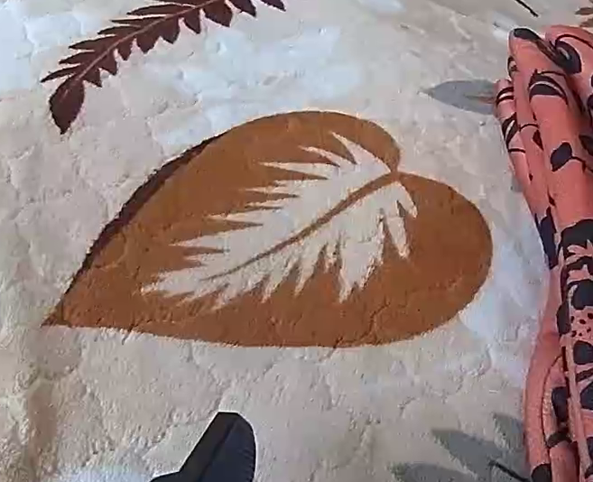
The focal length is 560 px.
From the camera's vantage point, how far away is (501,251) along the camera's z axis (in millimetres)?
208

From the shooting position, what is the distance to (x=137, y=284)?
17.2 centimetres

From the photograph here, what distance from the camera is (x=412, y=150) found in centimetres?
23.6

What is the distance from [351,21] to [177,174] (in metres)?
0.150

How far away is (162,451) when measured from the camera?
13.9 cm

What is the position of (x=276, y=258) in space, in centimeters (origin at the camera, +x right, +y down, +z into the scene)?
(-0.7, 0.6, 18.8)

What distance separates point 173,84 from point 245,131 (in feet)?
0.141

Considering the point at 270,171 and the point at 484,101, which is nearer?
the point at 270,171

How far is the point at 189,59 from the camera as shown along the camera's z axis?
9.78 inches

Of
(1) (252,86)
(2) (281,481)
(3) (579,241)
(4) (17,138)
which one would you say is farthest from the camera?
(1) (252,86)

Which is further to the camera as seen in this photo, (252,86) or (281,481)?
(252,86)

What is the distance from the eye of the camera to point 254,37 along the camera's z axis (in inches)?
10.60

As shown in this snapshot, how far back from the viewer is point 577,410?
13.3cm

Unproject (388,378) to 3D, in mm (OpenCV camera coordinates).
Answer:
(28, 42, 165)

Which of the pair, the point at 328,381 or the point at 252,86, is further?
the point at 252,86

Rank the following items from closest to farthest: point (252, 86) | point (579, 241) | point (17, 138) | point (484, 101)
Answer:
point (579, 241), point (17, 138), point (252, 86), point (484, 101)

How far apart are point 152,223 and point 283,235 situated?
0.153 feet

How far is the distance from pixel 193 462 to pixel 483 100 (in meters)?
0.239

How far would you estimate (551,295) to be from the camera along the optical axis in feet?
0.596

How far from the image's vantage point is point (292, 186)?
0.692ft

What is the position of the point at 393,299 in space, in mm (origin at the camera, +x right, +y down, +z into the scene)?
(33, 20, 185)

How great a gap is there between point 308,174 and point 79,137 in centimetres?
9.3
